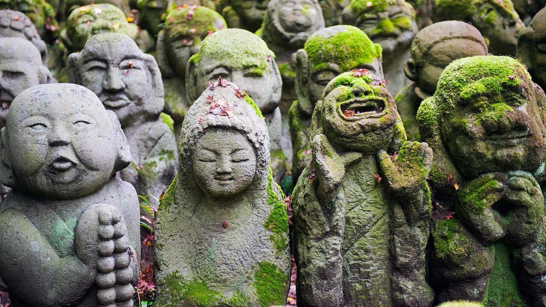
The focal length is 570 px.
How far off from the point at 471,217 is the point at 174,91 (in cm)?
494

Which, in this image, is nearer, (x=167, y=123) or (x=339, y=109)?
(x=339, y=109)

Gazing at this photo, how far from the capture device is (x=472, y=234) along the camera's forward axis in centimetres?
431

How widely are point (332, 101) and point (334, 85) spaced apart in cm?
22

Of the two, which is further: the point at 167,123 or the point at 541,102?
the point at 167,123

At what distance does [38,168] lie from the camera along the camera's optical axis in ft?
12.6

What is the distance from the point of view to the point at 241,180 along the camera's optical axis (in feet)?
13.0

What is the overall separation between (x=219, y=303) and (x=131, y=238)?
835mm

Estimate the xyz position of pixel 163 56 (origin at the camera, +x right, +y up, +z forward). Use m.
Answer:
(-1.54, 1.35, 8.05)

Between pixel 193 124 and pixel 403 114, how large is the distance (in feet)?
11.5

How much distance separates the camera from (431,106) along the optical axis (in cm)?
456

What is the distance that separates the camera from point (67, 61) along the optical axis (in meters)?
6.41

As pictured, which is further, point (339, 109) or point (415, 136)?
point (415, 136)

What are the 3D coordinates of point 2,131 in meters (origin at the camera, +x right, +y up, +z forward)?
(-1.92, 0.15, 4.07)

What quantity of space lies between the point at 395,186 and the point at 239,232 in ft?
3.84

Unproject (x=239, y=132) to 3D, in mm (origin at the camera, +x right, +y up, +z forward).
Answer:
(-230, 142, 3943)

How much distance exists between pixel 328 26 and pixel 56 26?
14.7 ft

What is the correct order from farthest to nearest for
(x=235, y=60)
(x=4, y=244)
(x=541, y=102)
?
1. (x=235, y=60)
2. (x=541, y=102)
3. (x=4, y=244)

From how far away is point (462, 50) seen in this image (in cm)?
647

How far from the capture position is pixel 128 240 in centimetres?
416

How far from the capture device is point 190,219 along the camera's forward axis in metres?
4.23

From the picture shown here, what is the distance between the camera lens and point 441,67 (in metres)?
6.50

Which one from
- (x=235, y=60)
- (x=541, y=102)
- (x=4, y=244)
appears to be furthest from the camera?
(x=235, y=60)
